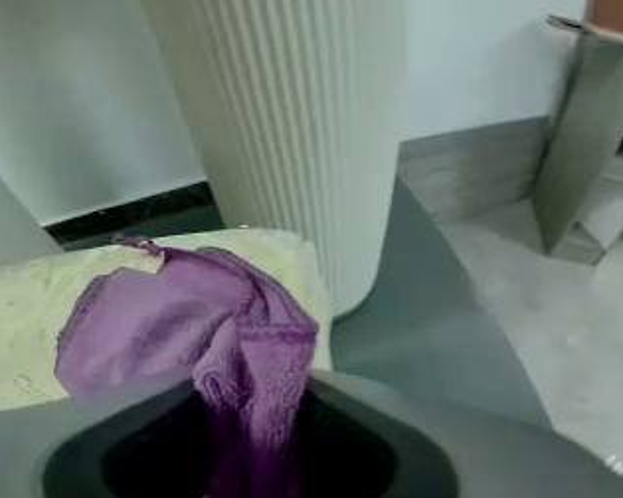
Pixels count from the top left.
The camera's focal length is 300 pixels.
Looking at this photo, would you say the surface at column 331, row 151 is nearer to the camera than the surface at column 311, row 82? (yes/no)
No
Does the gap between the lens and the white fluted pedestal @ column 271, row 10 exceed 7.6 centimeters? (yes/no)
Yes
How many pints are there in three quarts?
There are six pints in three quarts.
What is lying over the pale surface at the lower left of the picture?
A purple cloth
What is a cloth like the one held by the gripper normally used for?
It is normally used for wiping and drying surfaces.
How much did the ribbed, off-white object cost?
Can't tell from the photo
